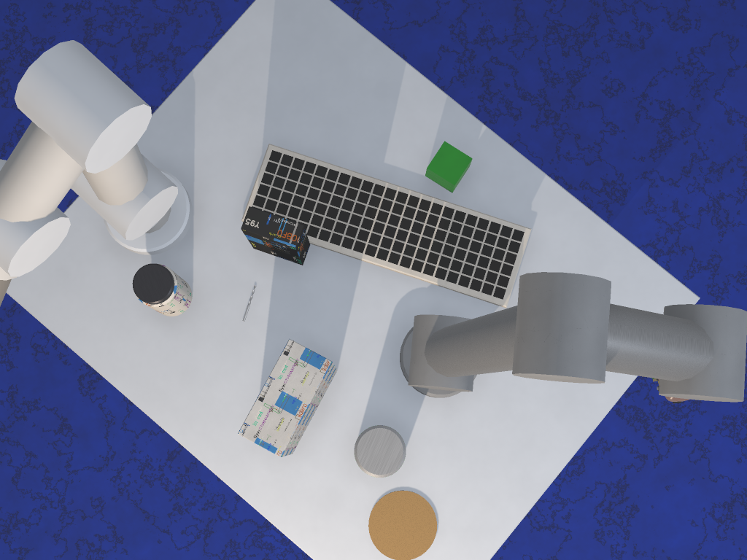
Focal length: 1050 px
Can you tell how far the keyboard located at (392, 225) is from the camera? Approximately 5.4 feet.
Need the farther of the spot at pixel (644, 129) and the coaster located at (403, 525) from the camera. The spot at pixel (644, 129).
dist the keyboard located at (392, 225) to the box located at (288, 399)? Approximately 1.2 feet.
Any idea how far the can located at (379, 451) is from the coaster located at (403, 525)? Approximately 0.5 feet.
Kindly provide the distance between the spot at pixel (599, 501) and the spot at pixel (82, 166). Approximately 5.4 feet.
